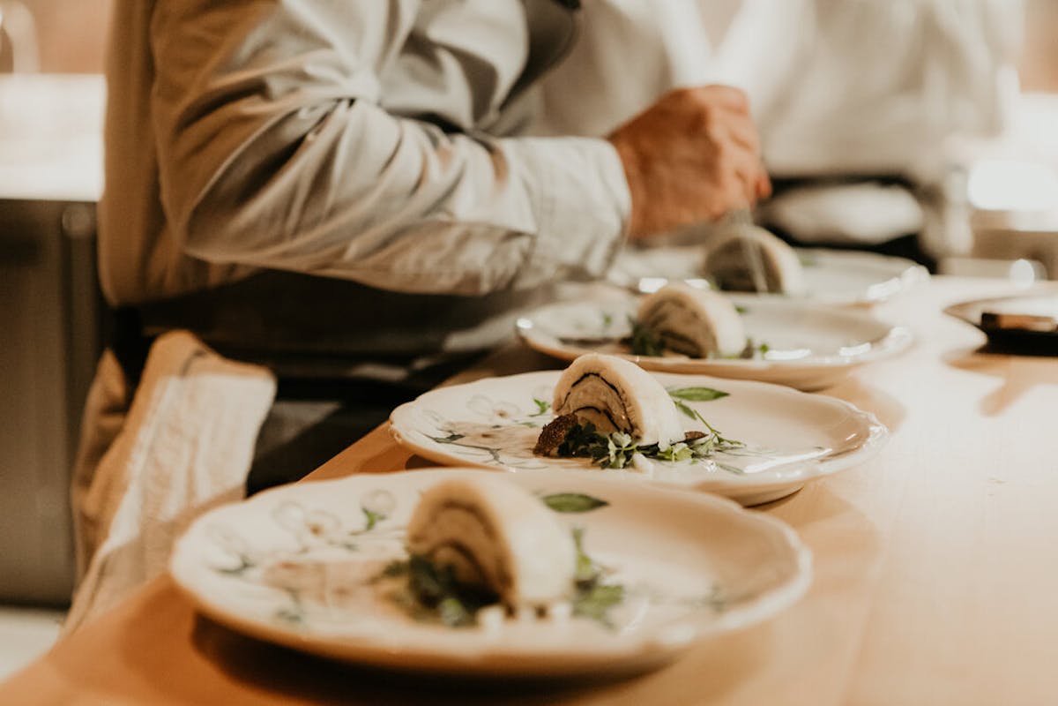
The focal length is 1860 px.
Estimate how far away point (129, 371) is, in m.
1.526
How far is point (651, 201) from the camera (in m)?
1.511
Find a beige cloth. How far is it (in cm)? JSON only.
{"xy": [158, 461], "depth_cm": 133.6}
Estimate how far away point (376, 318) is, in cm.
149.7
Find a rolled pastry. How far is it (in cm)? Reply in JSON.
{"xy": [496, 541], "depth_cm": 73.6}
